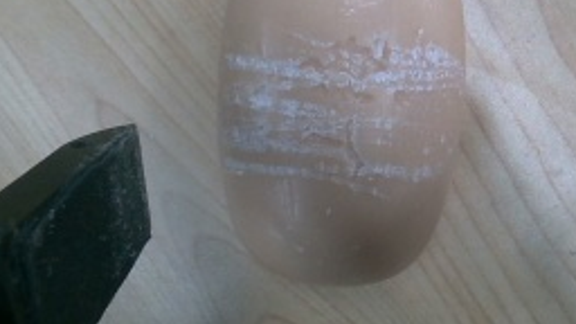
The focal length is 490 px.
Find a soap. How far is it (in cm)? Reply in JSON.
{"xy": [343, 79], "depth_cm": 10.6}
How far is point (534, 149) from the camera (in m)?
0.135
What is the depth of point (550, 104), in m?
0.133
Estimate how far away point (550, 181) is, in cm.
13.7
